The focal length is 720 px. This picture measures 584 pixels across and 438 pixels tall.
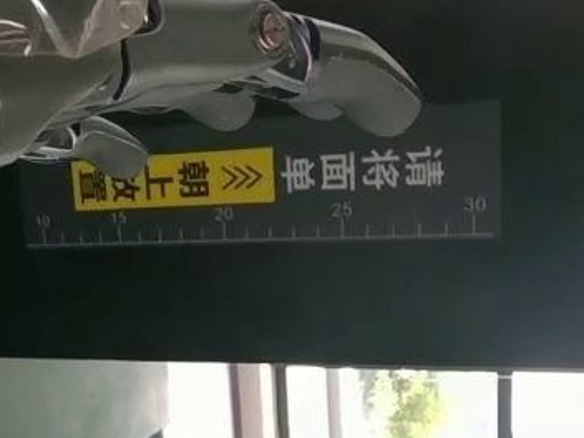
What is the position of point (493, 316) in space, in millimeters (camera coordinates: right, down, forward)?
(73, 36, 264)

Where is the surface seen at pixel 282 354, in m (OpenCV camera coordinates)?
(-0.004, 0.055, 0.288)

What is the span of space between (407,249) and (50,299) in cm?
16.1

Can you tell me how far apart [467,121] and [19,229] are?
0.197 m

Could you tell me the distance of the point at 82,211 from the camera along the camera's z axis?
12.06 inches

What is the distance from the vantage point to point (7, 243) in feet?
1.046

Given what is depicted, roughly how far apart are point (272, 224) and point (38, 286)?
4.57 inches

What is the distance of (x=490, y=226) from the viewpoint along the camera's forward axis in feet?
0.855

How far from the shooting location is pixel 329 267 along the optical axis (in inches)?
10.97

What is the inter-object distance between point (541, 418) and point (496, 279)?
2248 mm

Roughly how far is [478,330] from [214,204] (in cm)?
11.2

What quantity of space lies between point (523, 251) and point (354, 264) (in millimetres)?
60

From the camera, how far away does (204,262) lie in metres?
0.293

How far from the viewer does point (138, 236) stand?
0.300m

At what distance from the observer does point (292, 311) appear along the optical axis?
0.935 ft

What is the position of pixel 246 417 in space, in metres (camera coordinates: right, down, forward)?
(-0.167, 0.721, 2.536)

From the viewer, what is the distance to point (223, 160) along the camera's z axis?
0.286 metres

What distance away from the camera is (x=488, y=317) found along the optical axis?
26.5cm
